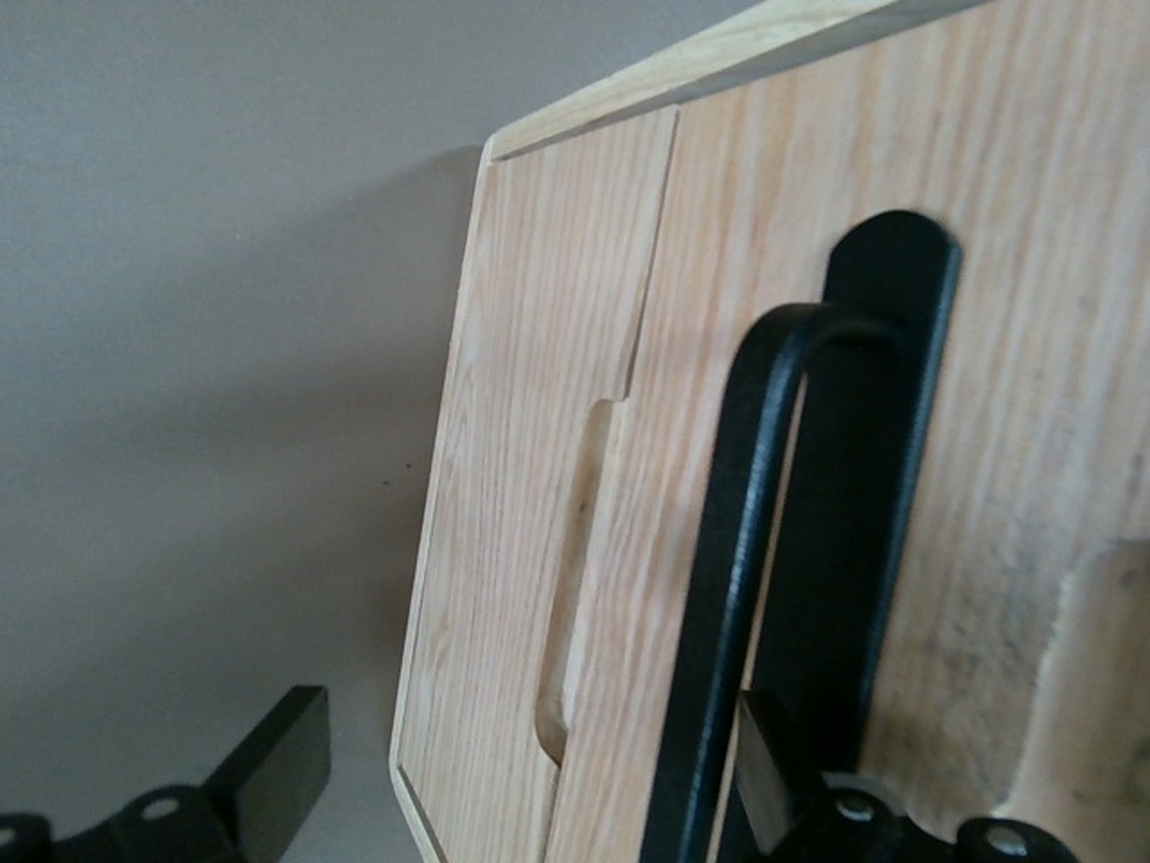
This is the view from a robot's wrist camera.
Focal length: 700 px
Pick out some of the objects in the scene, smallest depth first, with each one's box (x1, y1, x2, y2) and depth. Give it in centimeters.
- black metal handle: [641, 210, 960, 863], 13.9 cm
- wooden cabinet: [392, 0, 1150, 863], 22.6 cm

